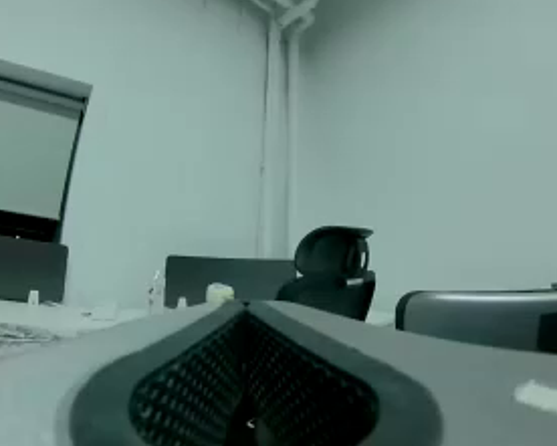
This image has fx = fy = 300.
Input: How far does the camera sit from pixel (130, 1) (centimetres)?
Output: approximately 127.1 centimetres
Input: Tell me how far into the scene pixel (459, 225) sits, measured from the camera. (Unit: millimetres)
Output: approximately 1333 millimetres
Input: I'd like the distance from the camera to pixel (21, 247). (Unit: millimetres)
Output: approximately 951 millimetres
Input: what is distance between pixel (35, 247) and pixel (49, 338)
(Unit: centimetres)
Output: approximately 45.5 centimetres
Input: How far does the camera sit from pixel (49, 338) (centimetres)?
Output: approximately 73.2 centimetres
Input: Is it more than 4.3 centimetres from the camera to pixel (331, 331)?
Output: yep
